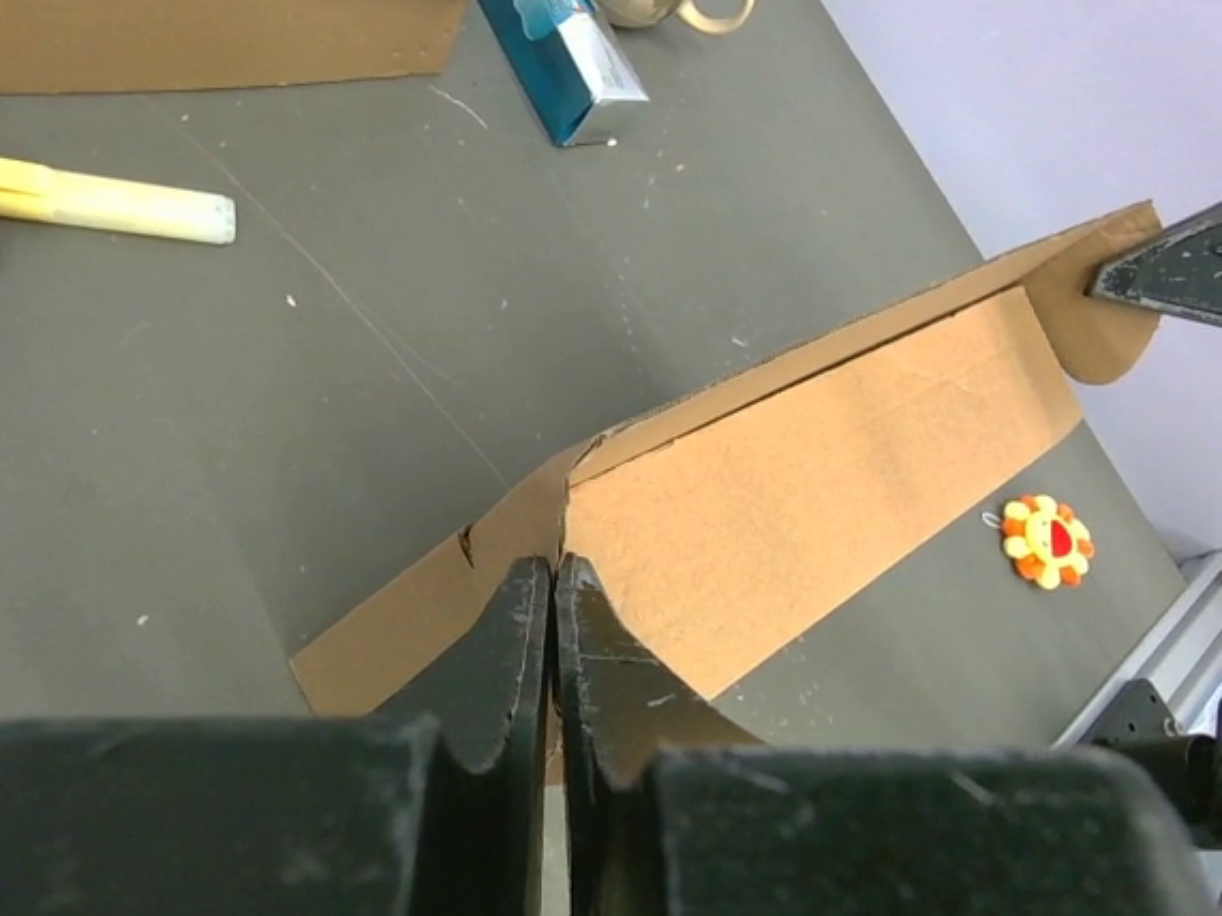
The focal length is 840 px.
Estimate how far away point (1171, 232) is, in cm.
28.3
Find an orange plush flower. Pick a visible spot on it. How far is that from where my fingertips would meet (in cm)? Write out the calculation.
Where the fingertips would meet: pixel (553, 578), depth ≈ 14.9 cm
Orange plush flower: pixel (1047, 544), depth ≈ 56.5 cm
Ahead = object depth - fingertip depth = 56.5 - 14.9 = 41.6 cm
Right of the fingertips ≈ 33.9 cm
Down from the fingertips ≈ 3.2 cm
Total distance = √(ahead² + right² + down²) = √(41.6² + 33.9² + 3.2²) = 53.8 cm
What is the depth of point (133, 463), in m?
0.33
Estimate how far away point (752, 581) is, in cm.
21.1
